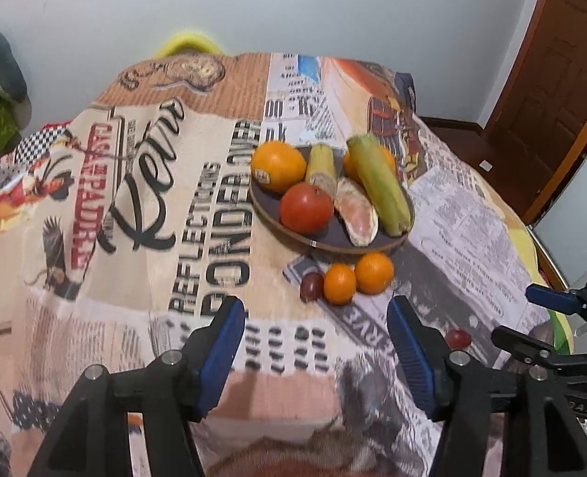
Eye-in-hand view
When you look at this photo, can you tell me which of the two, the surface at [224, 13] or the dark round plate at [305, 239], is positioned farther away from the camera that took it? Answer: The surface at [224, 13] is more distant.
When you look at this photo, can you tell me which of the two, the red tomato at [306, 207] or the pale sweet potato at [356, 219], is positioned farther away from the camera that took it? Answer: The pale sweet potato is more distant.
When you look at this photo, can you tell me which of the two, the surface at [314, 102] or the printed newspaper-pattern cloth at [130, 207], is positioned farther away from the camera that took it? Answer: The surface at [314, 102] is more distant.
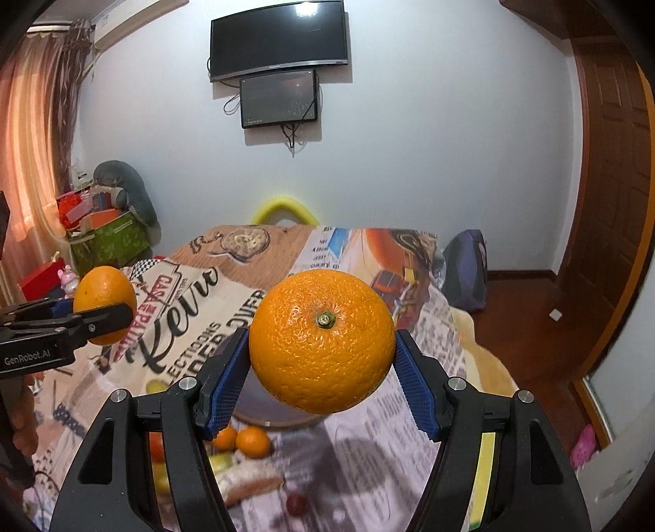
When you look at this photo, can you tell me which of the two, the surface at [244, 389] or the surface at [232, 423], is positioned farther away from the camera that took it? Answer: The surface at [244, 389] is more distant.
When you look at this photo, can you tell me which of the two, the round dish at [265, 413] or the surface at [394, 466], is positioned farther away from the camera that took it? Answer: The round dish at [265, 413] is more distant.
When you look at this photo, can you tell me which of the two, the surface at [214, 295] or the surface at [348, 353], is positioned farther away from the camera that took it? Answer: The surface at [214, 295] is more distant.
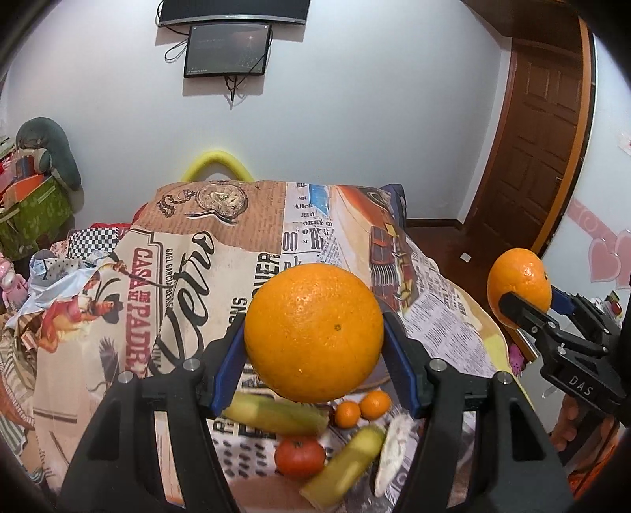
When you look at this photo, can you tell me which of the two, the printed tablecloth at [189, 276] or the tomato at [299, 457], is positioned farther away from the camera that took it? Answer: The printed tablecloth is more distant.
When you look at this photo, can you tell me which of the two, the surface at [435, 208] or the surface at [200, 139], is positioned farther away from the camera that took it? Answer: The surface at [435, 208] is more distant.
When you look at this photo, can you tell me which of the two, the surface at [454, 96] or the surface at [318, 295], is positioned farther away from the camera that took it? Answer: The surface at [454, 96] is more distant.
